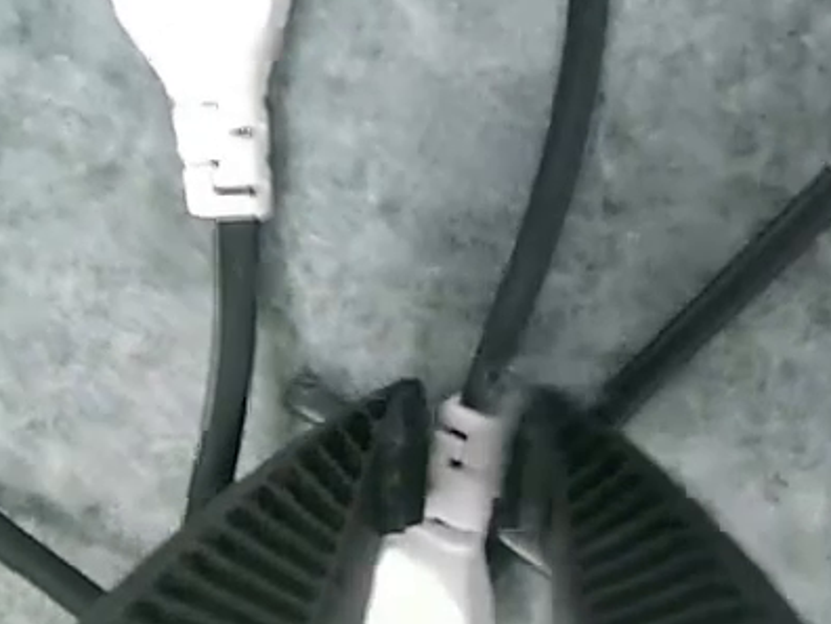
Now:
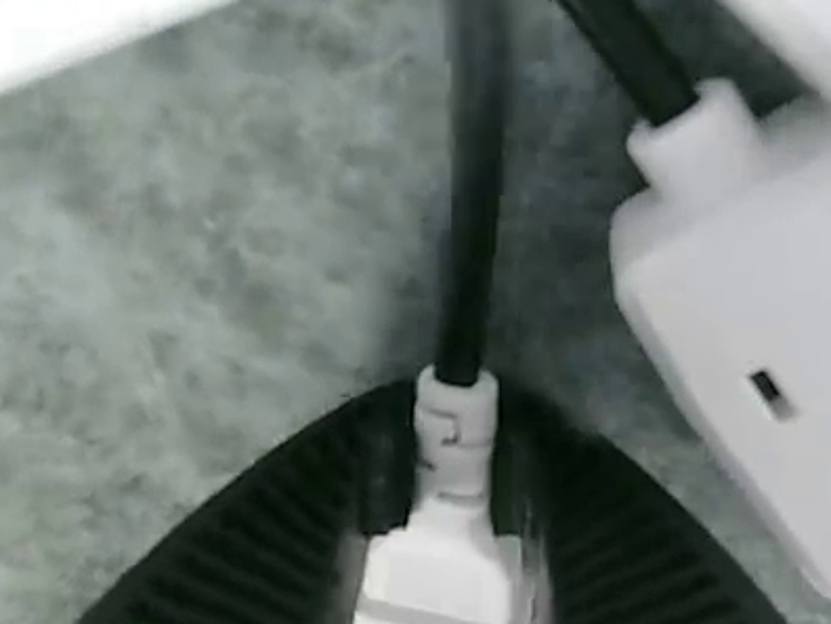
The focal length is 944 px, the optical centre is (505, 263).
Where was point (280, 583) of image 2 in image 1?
on the gripper
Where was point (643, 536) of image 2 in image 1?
on the gripper
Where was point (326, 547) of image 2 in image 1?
on the gripper
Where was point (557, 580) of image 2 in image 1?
on the gripper
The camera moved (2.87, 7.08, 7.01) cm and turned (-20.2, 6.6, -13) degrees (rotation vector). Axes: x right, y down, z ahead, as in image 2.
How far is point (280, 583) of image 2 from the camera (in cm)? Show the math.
Match in image 1: it moves with the camera, so can't triangulate
Estimated depth ~ 9.2 cm
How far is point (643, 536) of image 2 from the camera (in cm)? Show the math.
Match in image 1: it moves with the camera, so can't triangulate
Estimated depth ~ 9.8 cm
